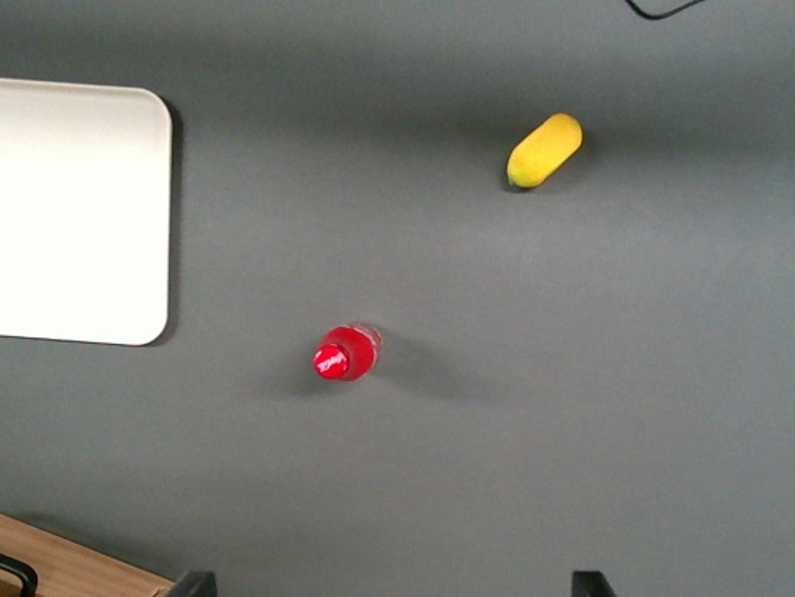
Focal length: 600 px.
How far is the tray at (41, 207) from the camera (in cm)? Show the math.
True size ~ 27.1 cm
Opposite edges: (40, 339), (47, 82)
Apparent size = sqrt((47 - 40)**2 + (339 - 82)**2) = 257 px
Distance = focal length * true size / apparent size = 600 * 27.1 / 257 = 63.3 cm
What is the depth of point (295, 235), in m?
0.644
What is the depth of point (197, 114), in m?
0.630
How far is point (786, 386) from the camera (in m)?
0.662
